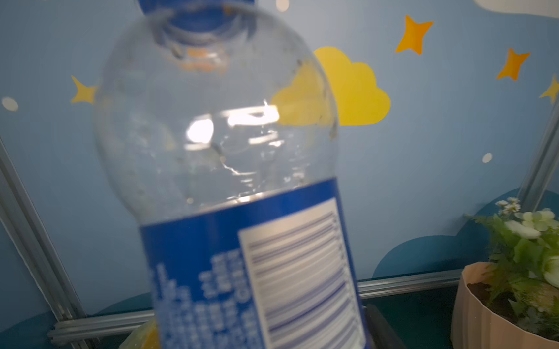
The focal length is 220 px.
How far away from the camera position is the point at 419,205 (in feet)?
1.769

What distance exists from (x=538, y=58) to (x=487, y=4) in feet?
0.589

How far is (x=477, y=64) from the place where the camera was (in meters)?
0.446

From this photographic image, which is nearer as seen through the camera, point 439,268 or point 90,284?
point 90,284

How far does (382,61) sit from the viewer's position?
0.419 meters

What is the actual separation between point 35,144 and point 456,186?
86.1 cm

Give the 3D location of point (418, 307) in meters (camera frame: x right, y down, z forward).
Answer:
(0.413, 0.370, 0.616)

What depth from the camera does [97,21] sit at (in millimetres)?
351

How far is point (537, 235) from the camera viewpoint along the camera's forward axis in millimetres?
410

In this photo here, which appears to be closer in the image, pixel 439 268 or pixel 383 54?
pixel 383 54

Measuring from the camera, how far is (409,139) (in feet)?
1.566

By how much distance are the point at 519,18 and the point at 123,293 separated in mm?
969

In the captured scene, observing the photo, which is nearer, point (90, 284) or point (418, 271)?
point (90, 284)

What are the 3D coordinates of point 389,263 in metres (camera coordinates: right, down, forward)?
(0.307, 0.234, 0.591)

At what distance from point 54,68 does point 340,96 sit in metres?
0.456

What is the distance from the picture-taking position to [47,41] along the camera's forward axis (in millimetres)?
350

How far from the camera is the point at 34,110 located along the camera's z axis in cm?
37.3

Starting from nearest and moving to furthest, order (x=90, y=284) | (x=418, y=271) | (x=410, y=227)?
(x=90, y=284), (x=410, y=227), (x=418, y=271)

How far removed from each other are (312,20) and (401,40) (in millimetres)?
170

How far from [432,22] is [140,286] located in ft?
2.544

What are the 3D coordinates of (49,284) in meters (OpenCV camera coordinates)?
(-0.466, 0.208, 0.454)

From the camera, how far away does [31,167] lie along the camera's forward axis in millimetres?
396

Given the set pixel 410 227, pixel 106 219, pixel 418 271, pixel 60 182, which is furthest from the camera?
pixel 418 271
